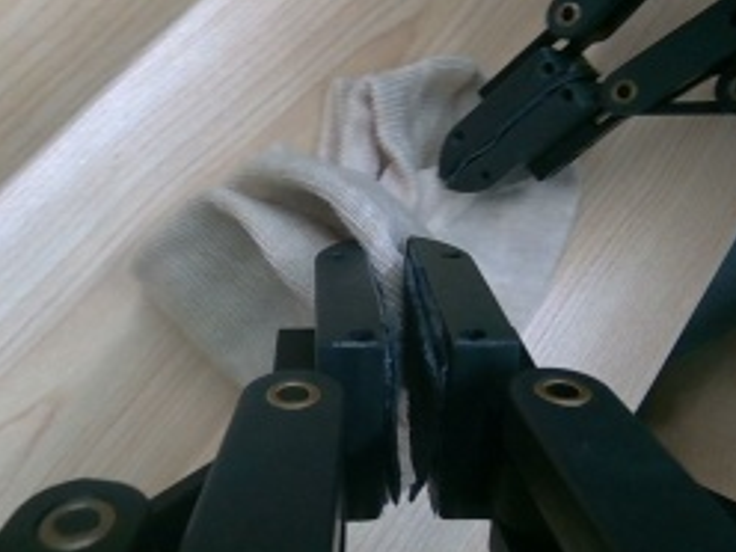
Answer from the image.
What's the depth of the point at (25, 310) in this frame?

About 15 centimetres.

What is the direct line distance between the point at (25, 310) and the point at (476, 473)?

About 12 centimetres.

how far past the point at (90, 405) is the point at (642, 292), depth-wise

About 5 centimetres.

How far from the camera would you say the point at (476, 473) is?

About 8 centimetres.

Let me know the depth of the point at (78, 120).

About 16 centimetres.

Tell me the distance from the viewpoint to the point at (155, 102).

About 17 centimetres.

